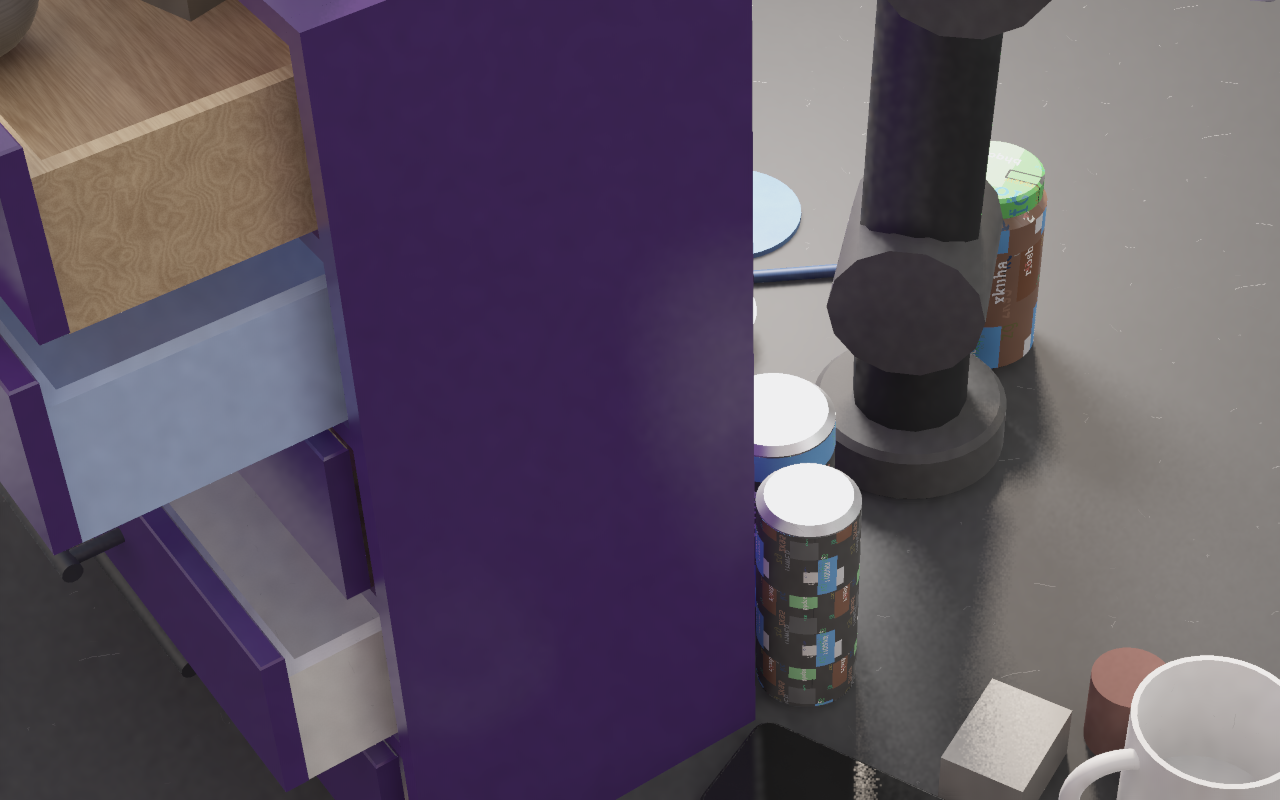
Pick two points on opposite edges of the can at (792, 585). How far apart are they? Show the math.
Physical size ≈ 5.2 cm
Opposite edges: (756, 585), (858, 585)
Apparent size = 858 - 756 = 102 px
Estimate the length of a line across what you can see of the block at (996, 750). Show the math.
Physical size ≈ 5.3 cm
Opposite edges: (956, 734), (1053, 773)
Apparent size = √((1053 - 956)² + (773 - 734)²) = 105 px
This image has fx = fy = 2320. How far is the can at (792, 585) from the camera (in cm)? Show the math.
Depth = focal length × physical size / apparent size = 2320 × 5.2 / 102 = 118.3 cm
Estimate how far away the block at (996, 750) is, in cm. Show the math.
Depth = focal length × physical size / apparent size = 2320 × 5.3 / 105 = 117.1 cm
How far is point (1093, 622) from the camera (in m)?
1.263
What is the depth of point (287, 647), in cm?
111.9
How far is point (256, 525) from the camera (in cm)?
118.3
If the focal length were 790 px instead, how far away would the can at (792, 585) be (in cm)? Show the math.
Depth = focal length × physical size / apparent size = 790 × 5.2 / 102 = 40.3 cm
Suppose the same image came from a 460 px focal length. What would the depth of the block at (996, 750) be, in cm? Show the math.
Depth = focal length × physical size / apparent size = 460 × 5.3 / 105 = 23.2 cm
